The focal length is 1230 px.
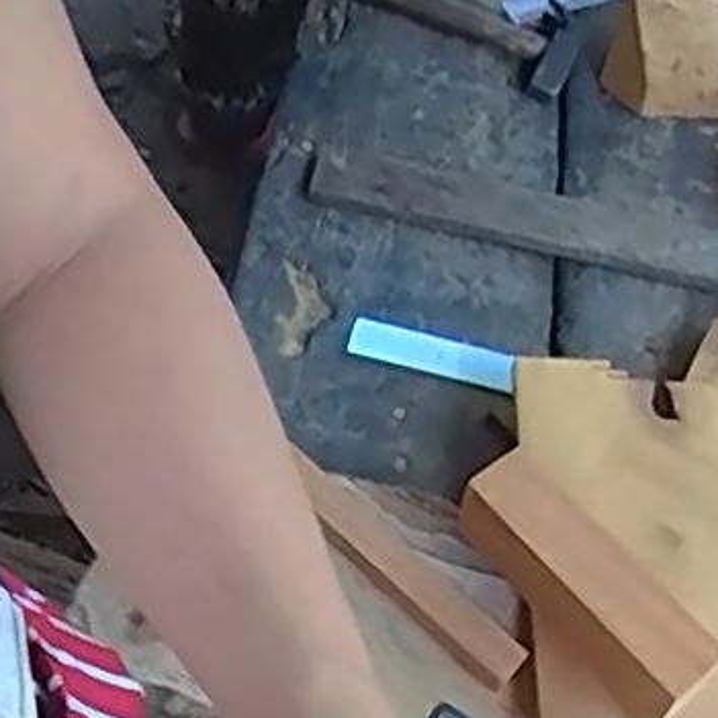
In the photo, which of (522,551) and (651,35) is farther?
(651,35)

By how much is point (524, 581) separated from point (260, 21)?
1.11 m

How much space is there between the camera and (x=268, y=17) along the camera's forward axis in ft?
5.22

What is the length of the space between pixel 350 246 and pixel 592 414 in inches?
8.83

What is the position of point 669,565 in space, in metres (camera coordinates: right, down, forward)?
(0.180, 0.120, 0.713)

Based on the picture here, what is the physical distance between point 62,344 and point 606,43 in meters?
0.74

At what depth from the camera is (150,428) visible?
34.8 cm

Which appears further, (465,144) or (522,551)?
(465,144)

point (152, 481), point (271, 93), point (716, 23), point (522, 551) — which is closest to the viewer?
point (152, 481)

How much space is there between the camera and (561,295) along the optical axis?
0.89m

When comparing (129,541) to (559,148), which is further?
(559,148)

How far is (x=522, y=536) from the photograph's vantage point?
65.1 centimetres

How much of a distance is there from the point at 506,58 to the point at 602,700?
1.817 ft

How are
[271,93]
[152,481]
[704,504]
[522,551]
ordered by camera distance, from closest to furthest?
[152,481] < [522,551] < [704,504] < [271,93]

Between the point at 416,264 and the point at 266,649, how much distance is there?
1.933 ft

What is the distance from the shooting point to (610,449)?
75.6 centimetres

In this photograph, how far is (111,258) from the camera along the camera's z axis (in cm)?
35.8

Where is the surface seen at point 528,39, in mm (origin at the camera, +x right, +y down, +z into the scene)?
(140, -263, 1010)

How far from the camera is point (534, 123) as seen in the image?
3.203 feet

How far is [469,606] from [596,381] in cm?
17.6

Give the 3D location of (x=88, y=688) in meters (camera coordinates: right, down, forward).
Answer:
(-0.107, 0.131, 0.492)

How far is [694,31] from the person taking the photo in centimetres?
92.9

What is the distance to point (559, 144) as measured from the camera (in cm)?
97.2
